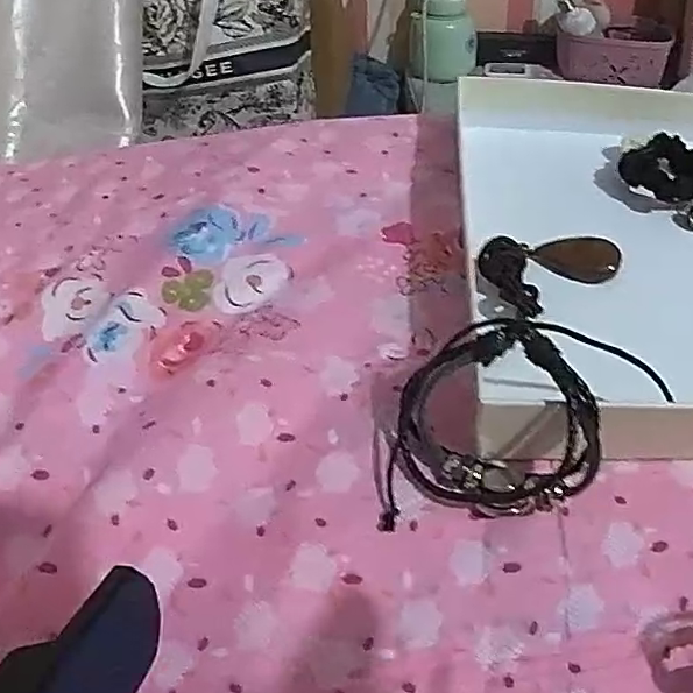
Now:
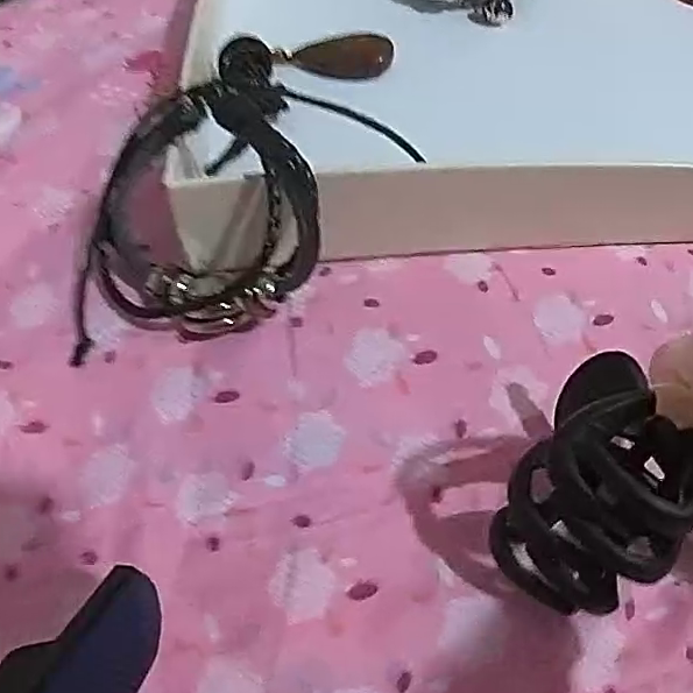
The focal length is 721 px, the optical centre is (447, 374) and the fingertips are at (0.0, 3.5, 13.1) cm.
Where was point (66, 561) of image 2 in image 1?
[388, 690]
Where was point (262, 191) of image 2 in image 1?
[559, 418]
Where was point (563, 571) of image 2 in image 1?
out of view
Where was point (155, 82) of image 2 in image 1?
[412, 257]
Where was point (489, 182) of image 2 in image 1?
out of view
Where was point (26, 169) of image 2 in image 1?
[309, 334]
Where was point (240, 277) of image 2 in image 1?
[537, 482]
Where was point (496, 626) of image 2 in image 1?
out of view
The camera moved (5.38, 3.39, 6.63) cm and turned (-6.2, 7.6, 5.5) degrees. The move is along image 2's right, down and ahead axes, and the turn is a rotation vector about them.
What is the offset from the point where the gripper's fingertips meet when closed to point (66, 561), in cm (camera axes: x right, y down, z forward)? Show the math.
Same point in image 1: (388, 690)
Lens distortion: too large to triangulate
Depth by eye ~ 15.2 cm
Right of the camera ~ -9.2 cm
Down from the camera ~ 4.5 cm
From the fingertips = (right, down, depth) - fingertips = (-9.2, 4.5, 15.2) - (0.0, 3.5, 13.1) = (-9.2, 1.0, 2.1) cm
Between the fingers? no
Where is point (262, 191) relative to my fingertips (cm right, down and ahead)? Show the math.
Same point in image 1: (559, 418)
Lens distortion: small
With the camera's turn undone = (559, 418) rotated by (6.2, -7.6, -5.5) degrees = (462, 334)
Shift in x = 462 - 262 = 200 px
Pixels from centre = 462 - 447 = 15 px
Depth = (focal length * move right - pixels from centre * move ahead) / shift = (721 * 5.38 - 15 * 6.63) / 200 = (3878.98 - 99.45) / 200 = 3779.53 / 200 = 18.9 cm
Right of the camera ~ -5.1 cm
Down from the camera ~ -5.0 cm
From the fingertips = (right, down, depth) - fingertips = (-5.1, -5.0, 18.9) - (0.0, 3.5, 13.1) = (-5.1, -8.5, 5.8) cm
Between the fingers? no
